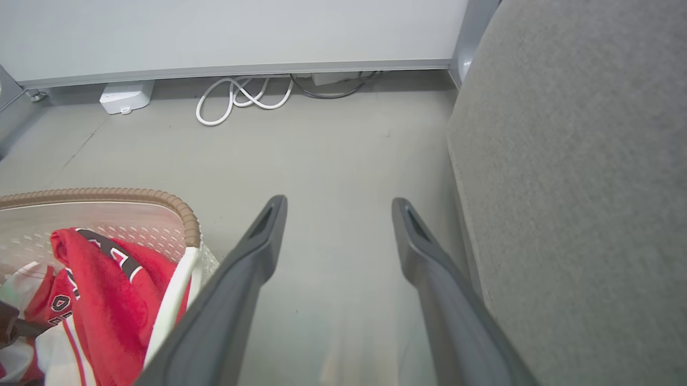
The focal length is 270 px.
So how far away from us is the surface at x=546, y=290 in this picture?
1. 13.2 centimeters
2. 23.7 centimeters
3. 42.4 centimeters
1
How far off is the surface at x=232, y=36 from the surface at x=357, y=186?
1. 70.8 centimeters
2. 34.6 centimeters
2
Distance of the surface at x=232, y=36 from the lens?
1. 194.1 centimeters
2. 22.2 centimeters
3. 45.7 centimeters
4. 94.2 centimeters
3
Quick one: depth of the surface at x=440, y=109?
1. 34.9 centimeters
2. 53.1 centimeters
2
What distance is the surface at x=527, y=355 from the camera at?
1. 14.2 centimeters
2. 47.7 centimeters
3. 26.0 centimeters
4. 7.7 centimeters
1
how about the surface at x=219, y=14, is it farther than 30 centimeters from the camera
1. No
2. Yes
2
